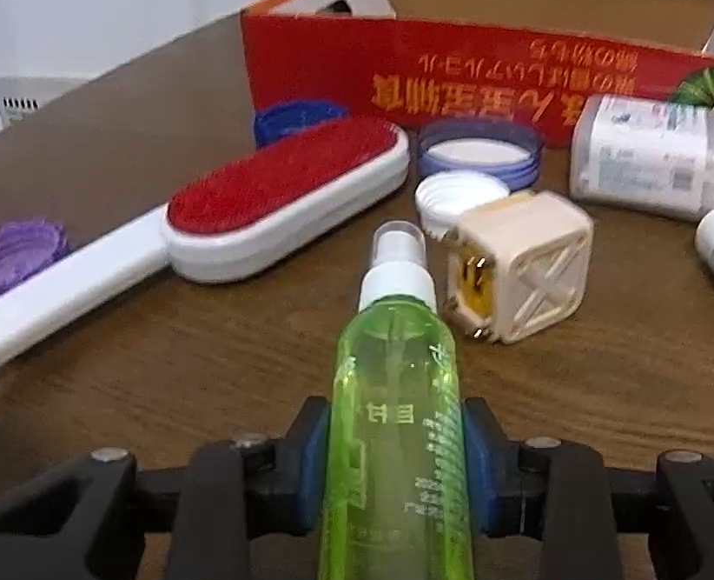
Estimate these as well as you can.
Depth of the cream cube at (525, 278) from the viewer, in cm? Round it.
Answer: The camera is 21 centimeters from the cream cube at (525, 278).
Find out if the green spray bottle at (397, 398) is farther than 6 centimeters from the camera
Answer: Yes
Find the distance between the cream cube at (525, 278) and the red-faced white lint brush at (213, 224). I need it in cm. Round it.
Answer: I'd say 12 centimeters.
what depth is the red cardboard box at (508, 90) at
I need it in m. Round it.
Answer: Maybe 0.34 meters.
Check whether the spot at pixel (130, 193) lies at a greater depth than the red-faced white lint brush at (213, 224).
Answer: Yes
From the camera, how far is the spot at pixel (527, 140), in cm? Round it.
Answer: The spot at pixel (527, 140) sits about 34 centimeters away.
